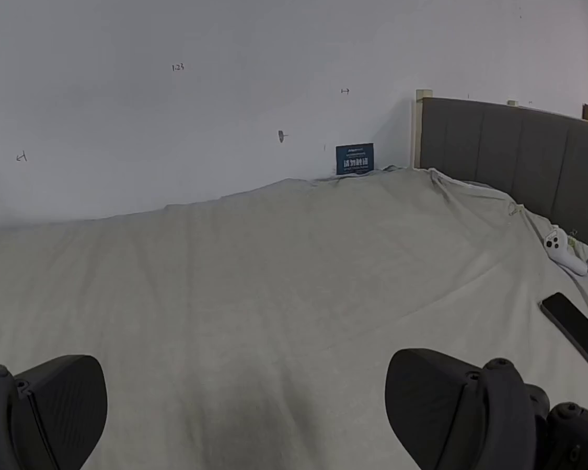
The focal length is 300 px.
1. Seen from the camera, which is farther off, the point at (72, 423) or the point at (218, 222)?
point at (218, 222)
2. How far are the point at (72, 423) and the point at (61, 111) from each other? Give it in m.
1.080
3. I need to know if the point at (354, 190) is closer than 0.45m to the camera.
No
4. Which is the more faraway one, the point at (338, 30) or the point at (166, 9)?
point at (338, 30)
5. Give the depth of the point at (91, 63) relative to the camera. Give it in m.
0.702
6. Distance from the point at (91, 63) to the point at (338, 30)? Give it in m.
0.890
